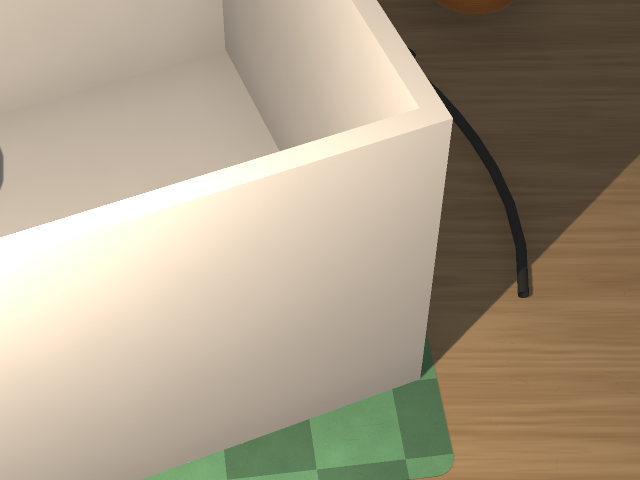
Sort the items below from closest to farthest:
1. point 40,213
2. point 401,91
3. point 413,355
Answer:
point 401,91 → point 413,355 → point 40,213

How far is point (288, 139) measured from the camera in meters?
0.86

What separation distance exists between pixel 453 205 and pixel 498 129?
73 millimetres

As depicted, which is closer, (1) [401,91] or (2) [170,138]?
(1) [401,91]

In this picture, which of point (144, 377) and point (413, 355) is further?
point (413, 355)

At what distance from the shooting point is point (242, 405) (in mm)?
737

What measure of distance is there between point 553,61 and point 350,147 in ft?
1.25

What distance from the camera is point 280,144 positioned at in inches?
34.91

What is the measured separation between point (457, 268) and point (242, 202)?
26.8 cm

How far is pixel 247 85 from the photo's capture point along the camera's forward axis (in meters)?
0.92

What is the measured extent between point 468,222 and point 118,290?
0.31 meters

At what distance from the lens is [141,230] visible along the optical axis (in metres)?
0.59

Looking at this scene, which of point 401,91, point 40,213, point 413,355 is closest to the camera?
point 401,91

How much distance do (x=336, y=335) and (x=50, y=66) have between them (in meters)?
0.30

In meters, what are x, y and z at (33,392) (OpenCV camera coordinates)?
(-0.134, 0.072, 0.651)

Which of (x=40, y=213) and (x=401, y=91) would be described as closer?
(x=401, y=91)

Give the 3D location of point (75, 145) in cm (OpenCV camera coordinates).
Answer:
(-15.8, -6.1, 89.6)

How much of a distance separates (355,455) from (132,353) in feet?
0.54

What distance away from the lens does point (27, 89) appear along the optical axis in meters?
0.91

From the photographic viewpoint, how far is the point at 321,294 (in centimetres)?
68.6

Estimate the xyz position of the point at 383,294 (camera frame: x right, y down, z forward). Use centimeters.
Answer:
(3.2, 2.8, 70.9)

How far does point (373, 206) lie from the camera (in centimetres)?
64.7

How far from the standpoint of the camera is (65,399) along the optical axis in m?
0.67
